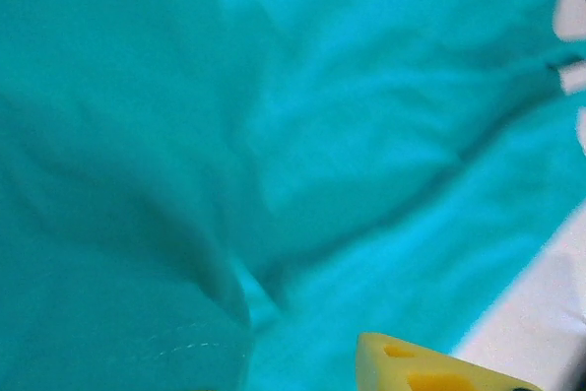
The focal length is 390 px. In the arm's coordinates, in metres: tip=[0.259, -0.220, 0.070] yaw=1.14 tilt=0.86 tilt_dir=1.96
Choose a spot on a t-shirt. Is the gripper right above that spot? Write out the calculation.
T-shirt: at (371, 169)
Spot straight below the gripper: (224, 330)
Error right in the picture ≈ 0.081 m
Error up in the picture ≈ 0.065 m
Picture right, in the arm's axes = (cos(yaw), sin(yaw)) = (cos(1.14), sin(1.14)) = (0.418, 0.909)
Picture up, in the arm's axes = (-sin(yaw), cos(yaw)) = (-0.909, 0.418)
Move = error right × picture right + error up × picture up = 0.081 × (0.418, 0.909) + 0.065 × (-0.909, 0.418) = (-0.025, 0.101) m
Goal = tip + move = (0.259, -0.220) + (-0.025, 0.101) = (0.234, -0.119) m
Length of the move = √((-0.025)² + 0.101²) = 0.104 m
Lined up (within 0.02 m)? 0.104 ≥ 0.02, so no
